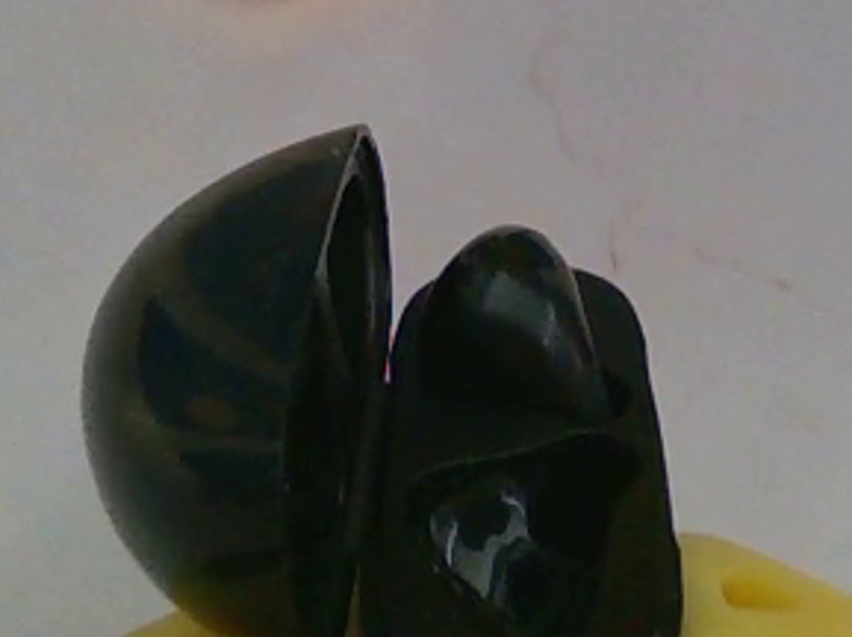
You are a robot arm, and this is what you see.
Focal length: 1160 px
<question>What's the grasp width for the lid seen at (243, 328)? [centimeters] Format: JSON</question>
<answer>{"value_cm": 2.0}</answer>
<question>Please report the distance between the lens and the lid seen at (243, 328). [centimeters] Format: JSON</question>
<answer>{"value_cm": 6.8}</answer>
